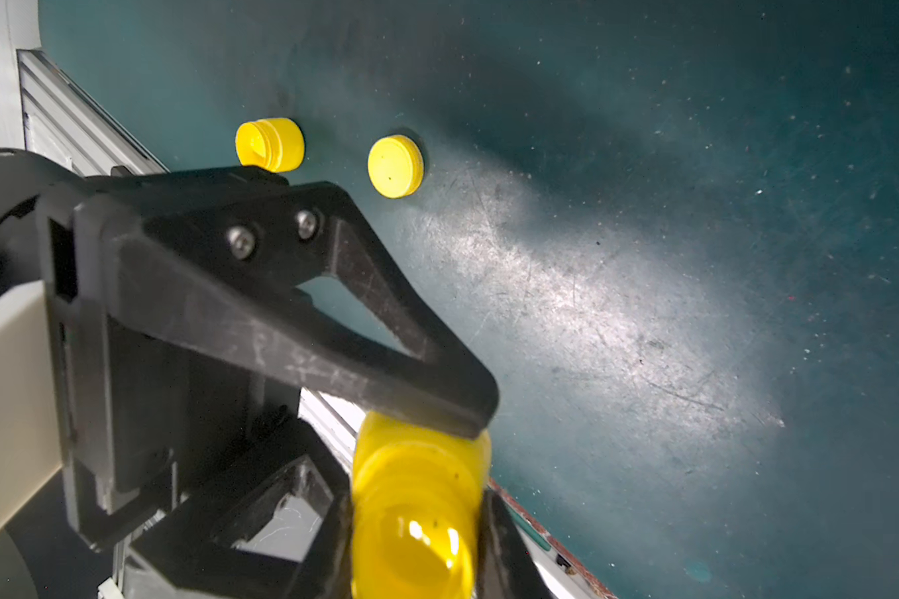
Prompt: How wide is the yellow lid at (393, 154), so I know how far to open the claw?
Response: It measures about 34mm.

